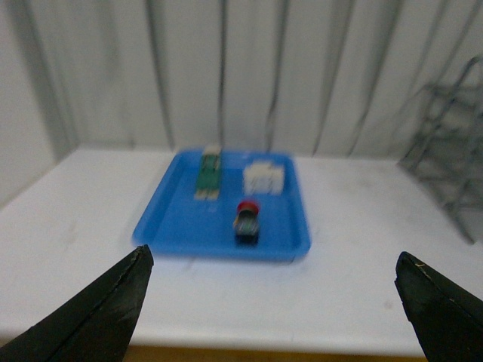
Determine the axial distance between the fingertips and the blue tray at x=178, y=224. Report lengths in cm. A rough figure will do.
Answer: About 33cm.
Where is the blue tray left-right relative to the gripper fingers, and how far (cm)? A rough figure will do.
Answer: 11cm left.
